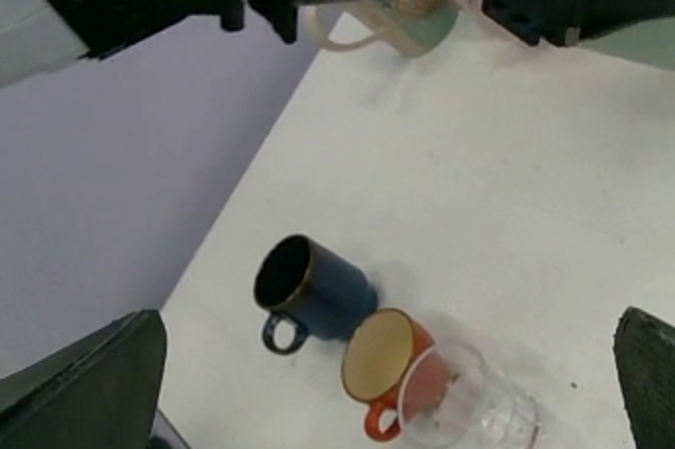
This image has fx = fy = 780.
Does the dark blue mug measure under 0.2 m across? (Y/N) Y
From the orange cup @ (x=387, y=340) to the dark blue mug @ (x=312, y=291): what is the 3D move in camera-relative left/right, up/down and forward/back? Left: 0.054 m, then up: 0.026 m, then forward: 0.054 m
